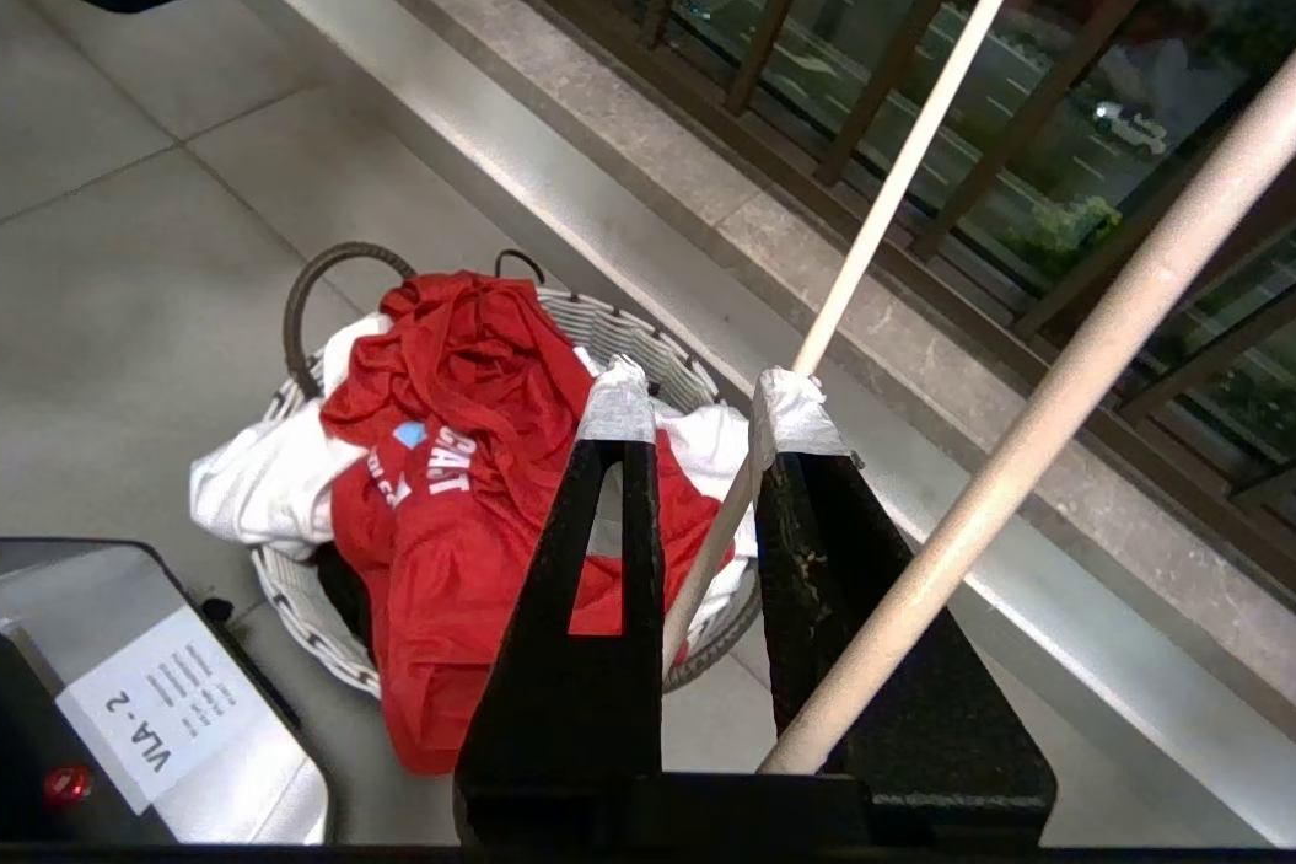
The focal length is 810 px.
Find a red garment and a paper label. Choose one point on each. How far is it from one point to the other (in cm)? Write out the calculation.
Red garment: pixel (469, 370), depth ≈ 58.3 cm
Paper label: pixel (165, 702), depth ≈ 55.2 cm
Difference in the image plane ≈ 31.0 cm
Depth difference = 58.3 - 55.2 = 3.1 cm
Total distance = sqrt(difference in the image plane^2 + depth difference^2) = sqrt(31.0^2 + 3.1^2) = 31.2 cm
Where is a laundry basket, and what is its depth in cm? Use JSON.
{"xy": [596, 325], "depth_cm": 70.2}
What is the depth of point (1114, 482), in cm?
78.4
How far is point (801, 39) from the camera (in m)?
0.808
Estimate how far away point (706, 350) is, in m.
1.012
